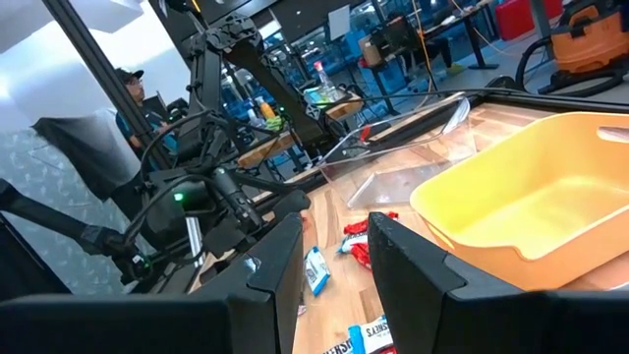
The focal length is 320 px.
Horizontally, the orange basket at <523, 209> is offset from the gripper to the right.
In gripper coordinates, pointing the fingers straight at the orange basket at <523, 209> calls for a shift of 22.4 centimetres right and 10.5 centimetres down.
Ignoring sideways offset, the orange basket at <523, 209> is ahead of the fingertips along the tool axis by 22.4 centimetres.
